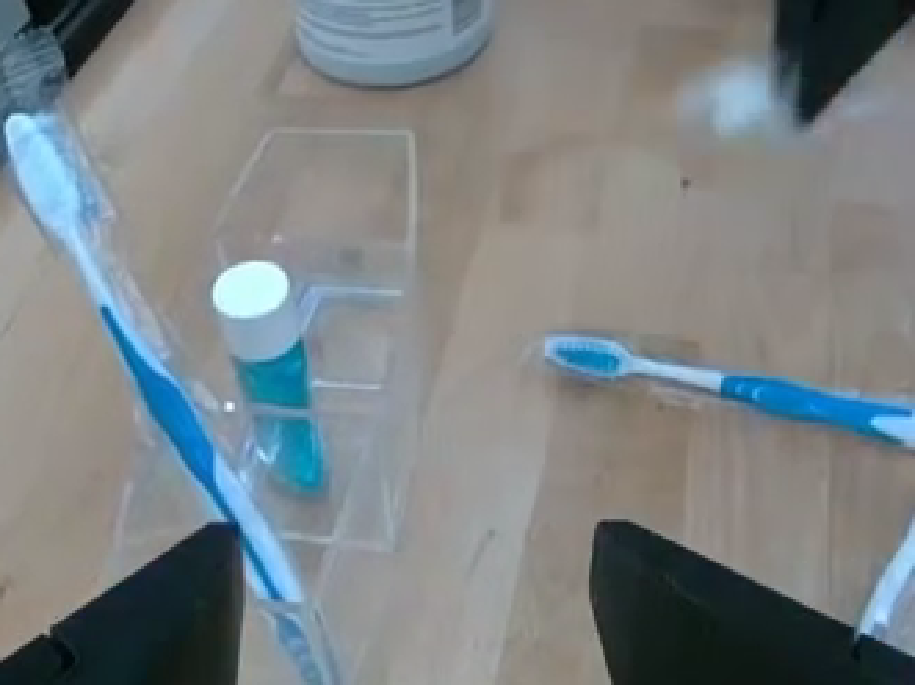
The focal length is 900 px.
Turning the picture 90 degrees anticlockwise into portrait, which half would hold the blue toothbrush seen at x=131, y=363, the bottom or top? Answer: bottom
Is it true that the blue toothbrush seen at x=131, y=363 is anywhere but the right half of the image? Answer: yes
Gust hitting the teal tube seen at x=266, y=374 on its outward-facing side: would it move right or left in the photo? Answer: right
